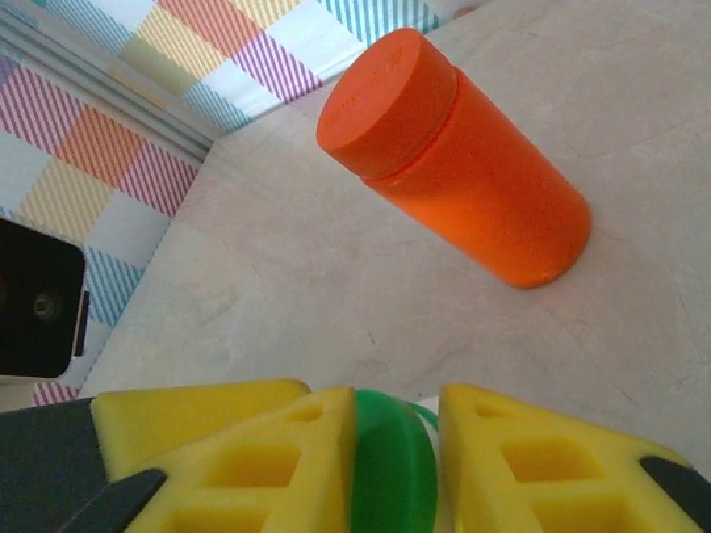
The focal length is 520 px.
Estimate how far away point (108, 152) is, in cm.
73.1
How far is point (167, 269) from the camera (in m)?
0.615
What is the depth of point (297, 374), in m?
0.313
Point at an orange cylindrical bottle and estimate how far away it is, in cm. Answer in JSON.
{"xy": [405, 120], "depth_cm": 15.6}
